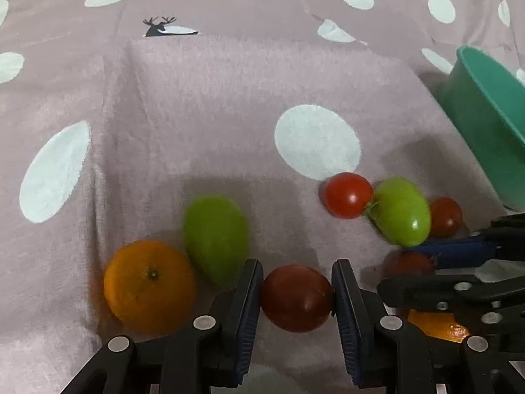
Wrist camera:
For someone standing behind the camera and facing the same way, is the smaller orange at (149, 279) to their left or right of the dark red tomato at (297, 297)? left
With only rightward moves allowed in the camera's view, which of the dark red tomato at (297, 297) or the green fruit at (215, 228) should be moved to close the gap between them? the green fruit
